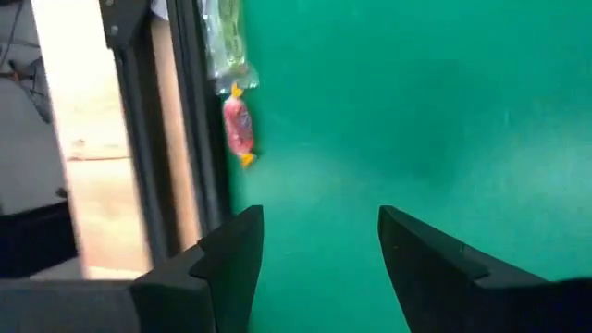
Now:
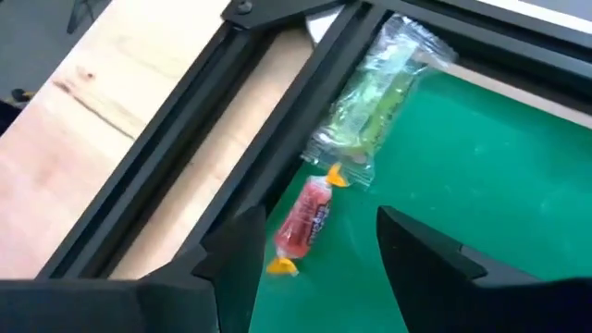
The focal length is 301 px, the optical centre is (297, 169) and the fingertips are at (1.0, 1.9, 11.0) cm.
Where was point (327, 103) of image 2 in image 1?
[200, 52]
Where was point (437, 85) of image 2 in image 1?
out of view
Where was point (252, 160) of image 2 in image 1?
[189, 117]
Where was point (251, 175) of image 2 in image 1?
[194, 125]
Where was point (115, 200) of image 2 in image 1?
[146, 193]
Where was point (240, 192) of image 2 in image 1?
[197, 137]
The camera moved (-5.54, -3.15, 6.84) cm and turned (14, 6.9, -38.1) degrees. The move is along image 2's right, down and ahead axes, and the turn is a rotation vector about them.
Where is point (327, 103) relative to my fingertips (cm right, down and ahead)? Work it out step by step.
Same point in image 1: (200, 52)
Lens distortion: small
With the camera's turn undone = (200, 52) rotated by (-14, -6.9, 38.1) degrees = (238, 80)
Disparity in x = 238 - 327 = -89 px
Pixels from centre = 238 - 297 = -59 px
Depth = (focal length * move right - pixels from centre * move ahead) / disparity = (301 * (-5.54) - (-59) * 6.84) / (-89) = (-1667.54 - (-403.56)) / (-89) = -1263.98 / (-89) = 14.2 cm
Right of the camera = (x - centre x) * depth / focal length = (327 - 297) * 14.2 / 301 = 1.4 cm
Down from the camera = (y - centre y) * depth / focal length = (103 - 169) * 14.2 / 301 = -3.1 cm
Offset = (right, down, depth) - fingertips = (1.4, -3.1, 14.2) - (1.0, 1.9, 11.0) = (0.4, -5.0, 3.2) cm
If I closed now, would that point be between the fingertips? no
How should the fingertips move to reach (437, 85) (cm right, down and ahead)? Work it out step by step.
Same point in image 1: out of view, so can't triangulate
Depth by eye ~ 14.3 cm
Right of the camera = (x - centre x) * depth / focal length = (437 - 297) * 14.3 / 301 = 6.7 cm
Down from the camera = (y - centre y) * depth / focal length = (85 - 169) * 14.3 / 301 = -4.0 cm
Offset = (right, down, depth) - fingertips = (6.7, -4.0, 14.3) - (1.0, 1.9, 11.0) = (5.7, -5.9, 3.3) cm
If I closed now, would that point be between the fingertips? no
